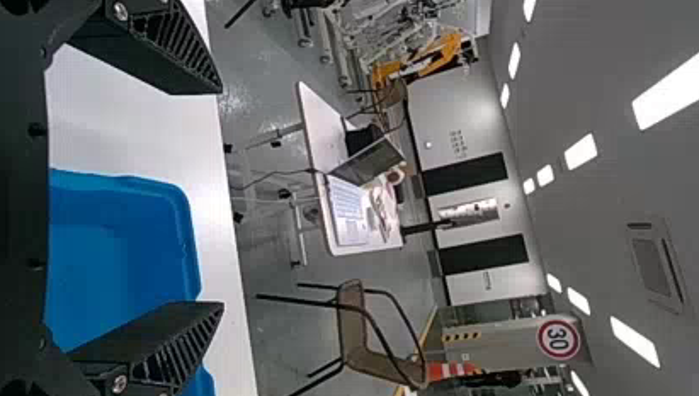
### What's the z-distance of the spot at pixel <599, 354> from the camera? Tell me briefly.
In camera coordinates, the spot at pixel <599, 354> has a depth of 623.9 cm.

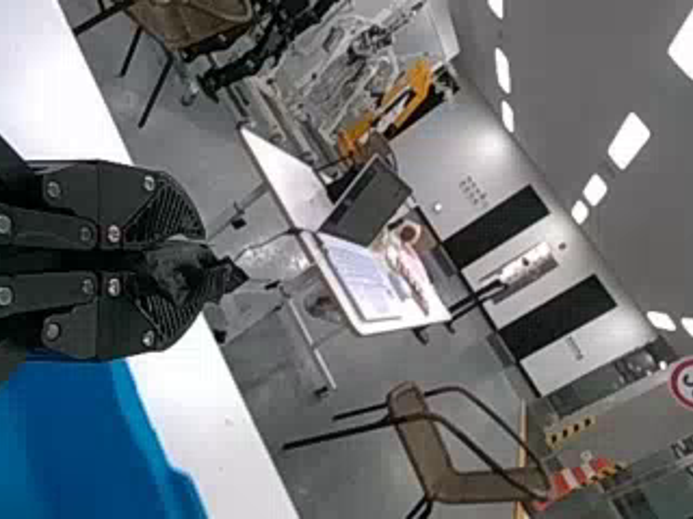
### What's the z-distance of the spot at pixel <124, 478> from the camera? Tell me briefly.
In camera coordinates, the spot at pixel <124, 478> has a depth of 24.9 cm.

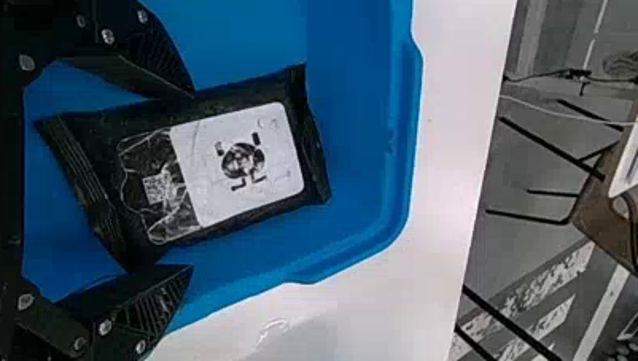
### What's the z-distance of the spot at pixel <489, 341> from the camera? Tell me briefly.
In camera coordinates, the spot at pixel <489, 341> has a depth of 279.9 cm.

